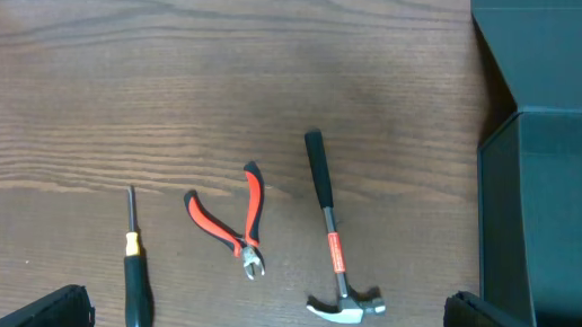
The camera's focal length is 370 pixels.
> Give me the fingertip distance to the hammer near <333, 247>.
24.1 centimeters.
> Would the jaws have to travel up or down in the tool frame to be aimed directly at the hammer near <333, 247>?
Down.
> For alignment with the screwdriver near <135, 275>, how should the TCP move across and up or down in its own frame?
12.7 centimeters left, 16.4 centimeters down.
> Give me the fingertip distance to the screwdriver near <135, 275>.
29.0 centimeters.
